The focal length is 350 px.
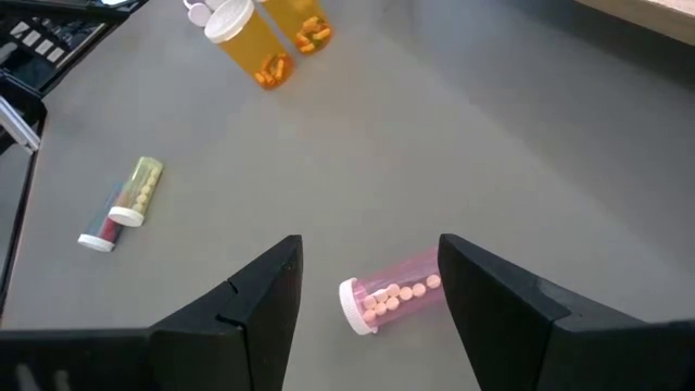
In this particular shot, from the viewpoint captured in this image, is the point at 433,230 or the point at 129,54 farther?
the point at 129,54

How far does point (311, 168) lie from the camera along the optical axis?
0.254 metres

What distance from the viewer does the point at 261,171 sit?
27.8cm

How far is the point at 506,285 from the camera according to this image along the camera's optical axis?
0.072 m

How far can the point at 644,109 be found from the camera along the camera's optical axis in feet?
0.557

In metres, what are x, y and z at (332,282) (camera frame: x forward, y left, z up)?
(0.206, 0.009, -0.051)

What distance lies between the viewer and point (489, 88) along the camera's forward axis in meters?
0.216

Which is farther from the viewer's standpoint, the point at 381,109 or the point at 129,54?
the point at 129,54

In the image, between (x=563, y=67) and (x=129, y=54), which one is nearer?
(x=563, y=67)

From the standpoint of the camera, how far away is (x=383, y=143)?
0.769ft

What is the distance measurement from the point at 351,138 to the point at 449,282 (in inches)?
6.52

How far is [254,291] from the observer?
0.226ft

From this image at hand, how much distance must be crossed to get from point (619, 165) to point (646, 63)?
6.1cm

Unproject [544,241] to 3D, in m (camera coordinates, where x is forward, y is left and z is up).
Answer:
(0.165, -0.093, -0.022)

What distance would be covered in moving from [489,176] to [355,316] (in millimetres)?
103

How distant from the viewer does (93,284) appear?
319 millimetres

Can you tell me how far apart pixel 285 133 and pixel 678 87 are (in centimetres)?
24.0
